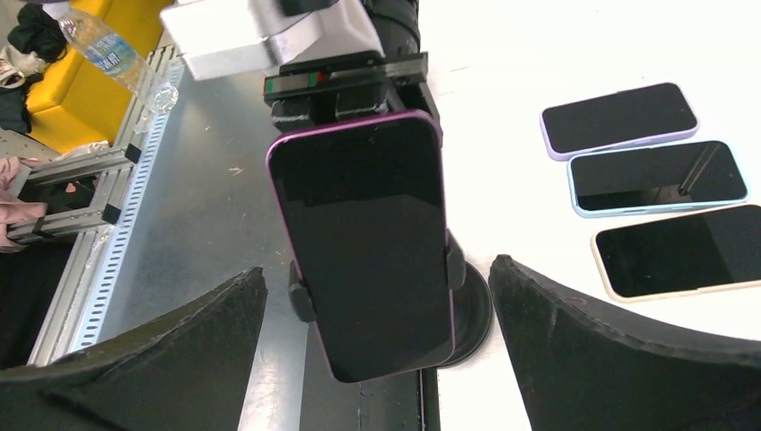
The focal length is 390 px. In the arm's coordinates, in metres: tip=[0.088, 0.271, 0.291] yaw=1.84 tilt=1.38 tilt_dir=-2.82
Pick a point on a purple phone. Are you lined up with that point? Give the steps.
Purple phone: at (363, 237)
Spot straight below the gripper: (408, 301)
Error right in the picture ≈ -0.012 m
Error up in the picture ≈ 0.021 m
Picture right, in the arm's axes = (cos(yaw), sin(yaw)) = (cos(1.84), sin(1.84)) = (-0.266, 0.964)
Picture up, in the arm's axes = (-sin(yaw), cos(yaw)) = (-0.964, -0.266)
Move = error right * picture right + error up * picture up = -0.012 * (-0.266, 0.964) + 0.021 * (-0.964, -0.266) = (-0.017, -0.017) m
New position = tip + move = (0.088, 0.271) + (-0.017, -0.017) = (0.071, 0.254) m
Length of the move = sqrt((-0.017)^2 + (-0.017)^2) = 0.024 m
Lined up (within 0.02 m)? 0.024 >= 0.02, so no
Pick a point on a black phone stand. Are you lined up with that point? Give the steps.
Black phone stand: at (471, 314)
Spot straight below the gripper: (408, 301)
Error right in the picture ≈ 0.015 m
Error up in the picture ≈ 0.045 m (as if seen from straight overhead; perspective puts the point's pixel below the landing spot)
Picture right, in the arm's axes = (cos(yaw), sin(yaw)) = (cos(1.84), sin(1.84)) = (-0.266, 0.964)
Picture up, in the arm's axes = (-sin(yaw), cos(yaw)) = (-0.964, -0.266)
Move = error right * picture right + error up * picture up = 0.015 * (-0.266, 0.964) + 0.045 * (-0.964, -0.266) = (-0.047, 0.002) m
New position = tip + move = (0.088, 0.271) + (-0.047, 0.002) = (0.041, 0.273) m
Length of the move = sqrt((-0.047)^2 + 0.002^2) = 0.047 m
Lined up (within 0.02 m)? 0.047 >= 0.02, so no
